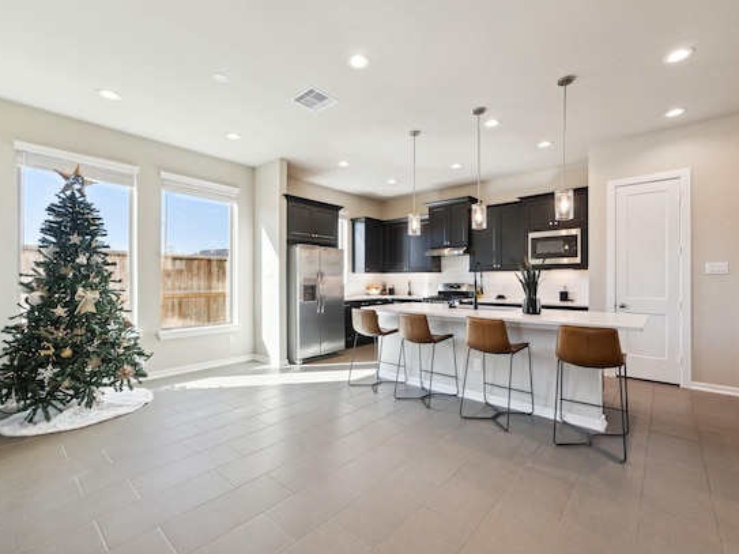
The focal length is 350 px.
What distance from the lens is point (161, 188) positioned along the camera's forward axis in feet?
14.9

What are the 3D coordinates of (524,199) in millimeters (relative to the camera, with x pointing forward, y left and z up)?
(5576, -2452, 1228)

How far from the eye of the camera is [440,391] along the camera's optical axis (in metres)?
3.89

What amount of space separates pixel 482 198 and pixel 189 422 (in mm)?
5652

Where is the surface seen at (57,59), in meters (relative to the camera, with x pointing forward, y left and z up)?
(2.82, 2.48, 1.73)

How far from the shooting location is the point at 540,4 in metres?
2.22

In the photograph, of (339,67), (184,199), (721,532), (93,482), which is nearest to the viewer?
(721,532)

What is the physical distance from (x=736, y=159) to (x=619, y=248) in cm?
134

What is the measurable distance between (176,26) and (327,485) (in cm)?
322

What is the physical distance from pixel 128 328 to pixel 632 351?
18.9 feet

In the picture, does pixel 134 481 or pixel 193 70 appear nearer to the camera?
pixel 134 481

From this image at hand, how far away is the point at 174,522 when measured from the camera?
6.08 feet

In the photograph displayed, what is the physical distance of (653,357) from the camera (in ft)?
13.6

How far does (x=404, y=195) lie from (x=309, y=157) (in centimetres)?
291

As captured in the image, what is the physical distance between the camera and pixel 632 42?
8.48ft

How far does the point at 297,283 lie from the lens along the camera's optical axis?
17.3 ft

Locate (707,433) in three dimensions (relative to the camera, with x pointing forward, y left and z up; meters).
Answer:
(2.81, -2.72, -1.26)

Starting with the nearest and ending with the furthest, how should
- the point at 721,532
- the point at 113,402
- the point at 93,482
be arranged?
1. the point at 721,532
2. the point at 93,482
3. the point at 113,402

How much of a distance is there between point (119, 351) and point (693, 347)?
610 centimetres

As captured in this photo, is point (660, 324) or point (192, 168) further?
point (192, 168)

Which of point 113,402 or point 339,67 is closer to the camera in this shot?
point 339,67

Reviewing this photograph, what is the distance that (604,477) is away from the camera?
2.23 metres

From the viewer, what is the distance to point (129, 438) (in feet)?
9.23
